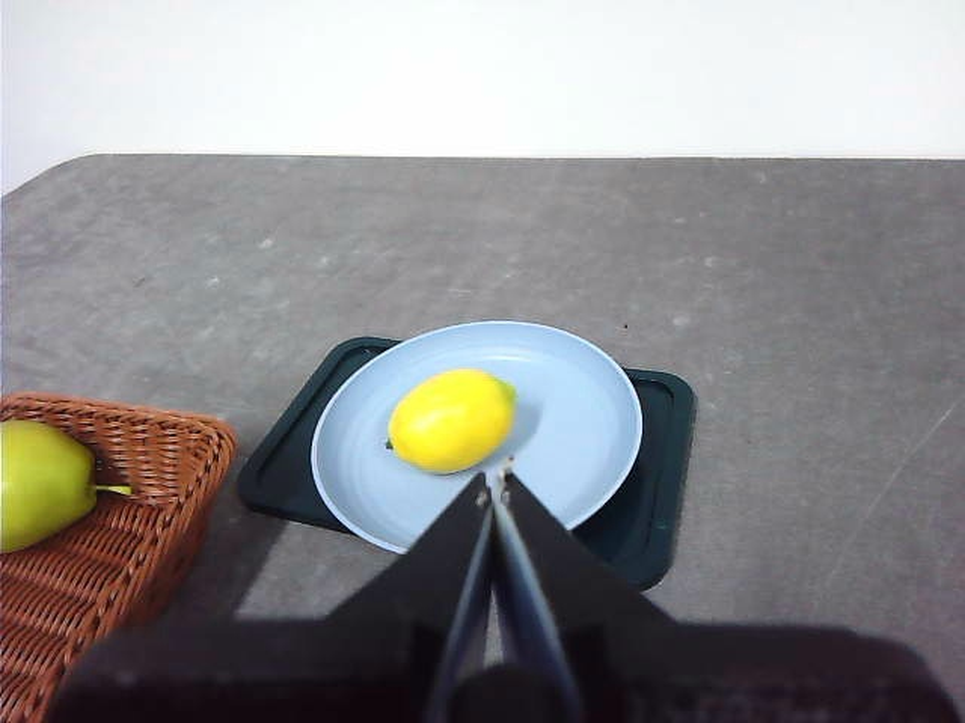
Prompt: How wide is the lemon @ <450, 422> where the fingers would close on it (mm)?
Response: 61

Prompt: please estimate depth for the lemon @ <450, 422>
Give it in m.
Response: 0.380

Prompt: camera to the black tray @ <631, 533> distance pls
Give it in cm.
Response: 37.0

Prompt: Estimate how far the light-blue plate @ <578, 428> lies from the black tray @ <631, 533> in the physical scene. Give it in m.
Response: 0.078

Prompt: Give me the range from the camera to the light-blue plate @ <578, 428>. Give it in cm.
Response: 42.5

